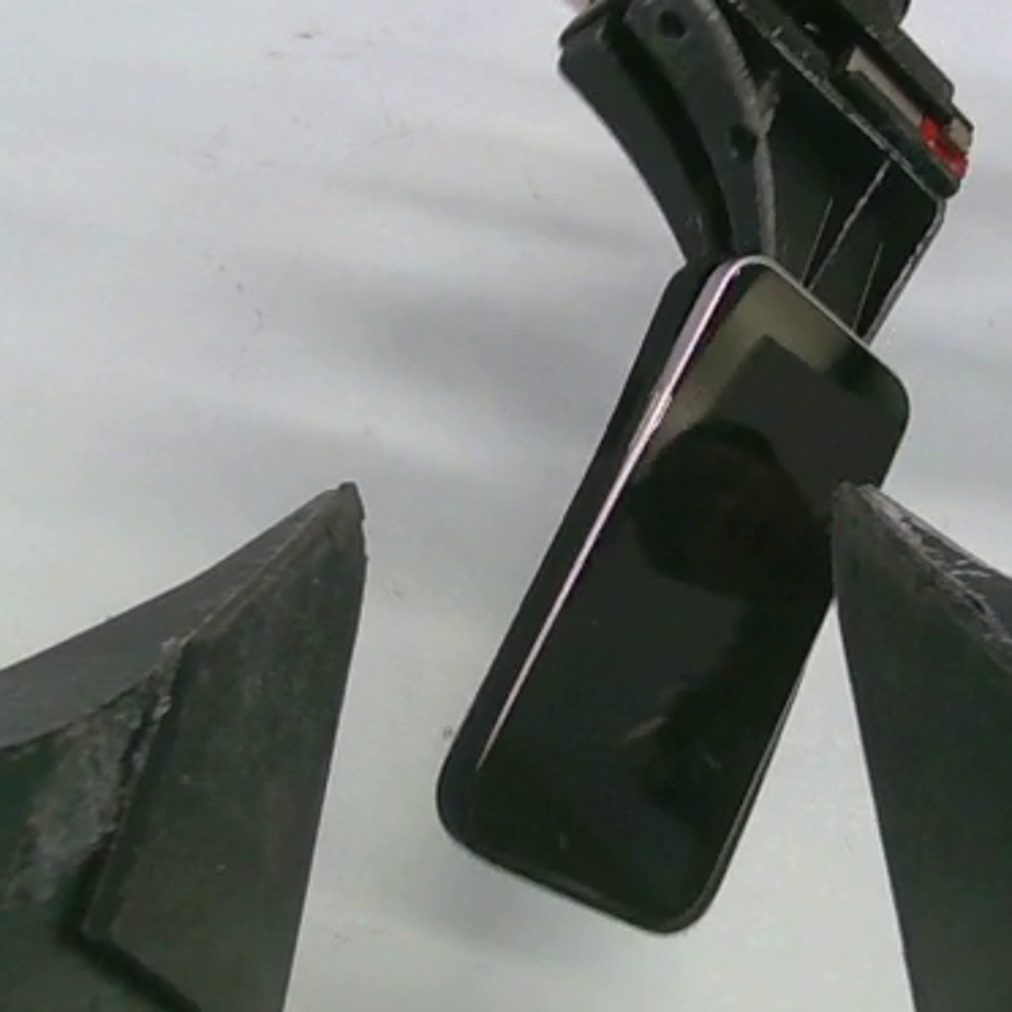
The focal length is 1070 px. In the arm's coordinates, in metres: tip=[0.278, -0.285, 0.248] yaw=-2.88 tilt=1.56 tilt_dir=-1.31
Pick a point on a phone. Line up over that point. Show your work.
Phone: at (616, 738)
Spot straight below the gripper: (597, 750)
Offset right in the picture ≈ 0.004 m
Offset up in the picture ≈ 0.003 m
Picture right, in the arm's axes = (cos(yaw), sin(yaw)) = (cos(-2.88), sin(-2.88)) = (-0.966, -0.259)
Picture up, in the arm's axes = (-sin(yaw), cos(yaw)) = (0.259, -0.966)
Move = offset right · picture right + offset up · picture up = 0.004 · (-0.966, -0.259) + 0.003 · (0.259, -0.966) = (-0.003, -0.004) m
New position = tip + move = (0.278, -0.285) + (-0.003, -0.004) = (0.275, -0.289) m
Length of the move = √((-0.003)² + (-0.004)²) = 0.005 m
Lined up already (within 0.02 m)? 0.005 < 0.02, so yes
